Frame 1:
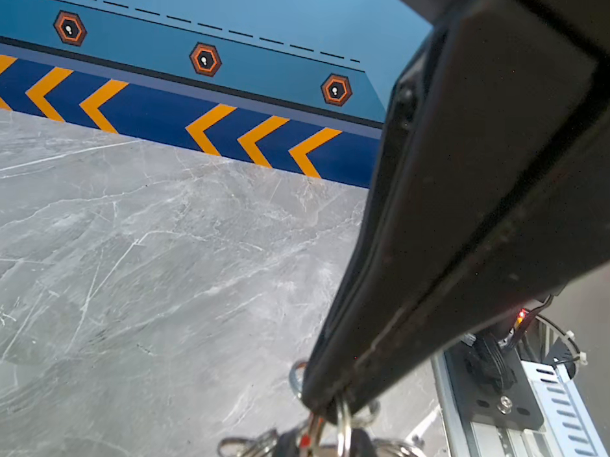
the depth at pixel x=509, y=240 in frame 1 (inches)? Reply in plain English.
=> Roughly 2.7 in.
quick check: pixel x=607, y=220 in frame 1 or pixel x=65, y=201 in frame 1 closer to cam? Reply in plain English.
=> It looks like pixel x=607, y=220 in frame 1 is nearer.
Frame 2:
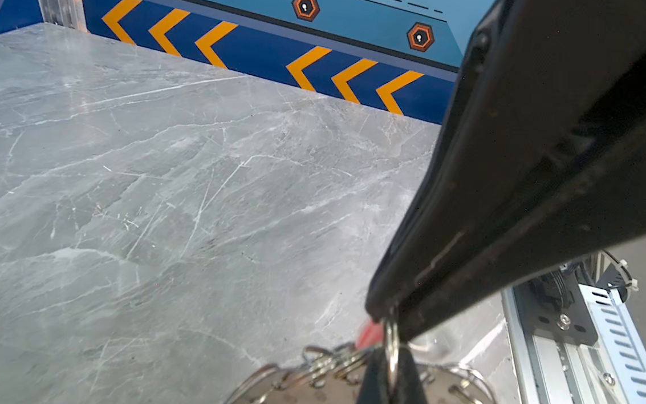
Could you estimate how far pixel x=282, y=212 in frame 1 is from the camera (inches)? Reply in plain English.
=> 21.2 in or so.
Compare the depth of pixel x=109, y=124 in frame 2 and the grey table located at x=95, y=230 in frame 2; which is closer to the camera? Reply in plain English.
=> the grey table located at x=95, y=230 in frame 2
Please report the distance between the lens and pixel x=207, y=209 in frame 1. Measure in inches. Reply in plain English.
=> Approximately 20.3 in.
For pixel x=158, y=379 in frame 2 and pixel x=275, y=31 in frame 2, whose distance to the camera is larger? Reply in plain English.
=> I'd go with pixel x=275, y=31 in frame 2.
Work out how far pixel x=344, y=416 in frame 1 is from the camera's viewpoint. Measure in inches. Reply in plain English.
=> It's 3.5 in away.
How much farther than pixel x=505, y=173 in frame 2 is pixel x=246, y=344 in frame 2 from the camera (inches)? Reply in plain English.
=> Something like 9.5 in.
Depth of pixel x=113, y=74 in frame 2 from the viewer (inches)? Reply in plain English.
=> 22.6 in from the camera.
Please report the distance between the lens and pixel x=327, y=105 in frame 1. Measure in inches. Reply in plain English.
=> About 25.6 in.
